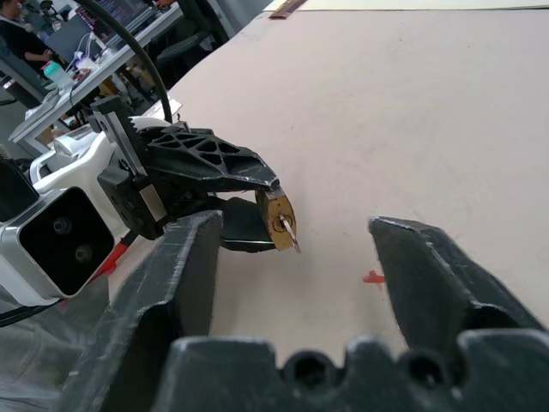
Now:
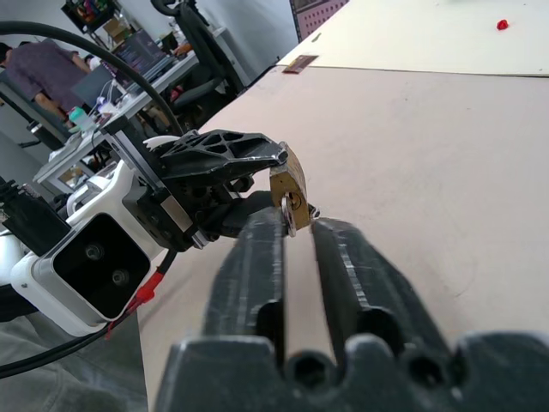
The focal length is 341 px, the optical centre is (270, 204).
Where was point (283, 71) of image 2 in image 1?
[270, 17]
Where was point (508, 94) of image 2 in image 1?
[514, 28]
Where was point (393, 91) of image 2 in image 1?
[386, 32]
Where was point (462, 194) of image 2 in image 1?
[458, 136]
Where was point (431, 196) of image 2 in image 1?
[423, 139]
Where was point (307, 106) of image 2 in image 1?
[294, 52]
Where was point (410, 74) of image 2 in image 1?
[406, 13]
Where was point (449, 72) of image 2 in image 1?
[449, 9]
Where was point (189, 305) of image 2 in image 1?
hidden
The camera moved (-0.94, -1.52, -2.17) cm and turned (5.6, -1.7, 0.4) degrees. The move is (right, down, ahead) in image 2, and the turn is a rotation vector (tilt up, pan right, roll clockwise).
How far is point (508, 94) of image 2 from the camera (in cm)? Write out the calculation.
In image 1: (514, 28)
Lens distortion: small
Without the rotation = (514, 28) rotated by (-5.6, 1.7, -0.4) degrees = (517, 63)
Disparity in y = 63 − 94 = -31 px
Pixels from centre = 63 − 204 = -141 px
Depth = (focal length × move down − pixels from centre × move ahead) / disparity = (341 × (-1.52) − (-141) × (-2.17)) / (-31) = (-518.32 − 305.97) / (-31) = -824.29 / (-31) = 26.6 cm
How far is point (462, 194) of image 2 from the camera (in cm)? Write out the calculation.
In image 1: (458, 136)
Lens distortion: small
Without the rotation = (458, 136) rotated by (-5.6, 1.7, -0.4) degrees = (468, 168)
Disparity in y = 168 − 194 = -26 px
Pixels from centre = 168 − 204 = -36 px
Depth = (focal length × move down − pixels from centre × move ahead) / disparity = (341 × (-1.52) − (-36) × (-2.17)) / (-26) = (-518.32 − 78.12) / (-26) = -596.44 / (-26) = 22.9 cm
